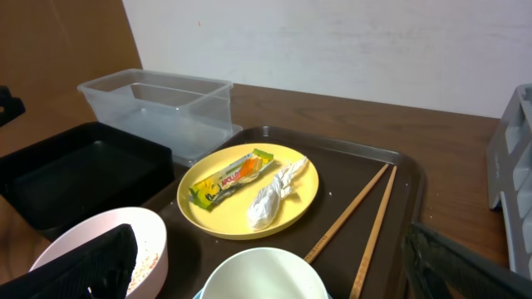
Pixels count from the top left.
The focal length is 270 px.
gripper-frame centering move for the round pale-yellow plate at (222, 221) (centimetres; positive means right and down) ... [-5.1, 14.4]
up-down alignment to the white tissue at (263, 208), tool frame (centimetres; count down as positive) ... 11.3
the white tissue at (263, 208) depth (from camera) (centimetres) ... 29.8
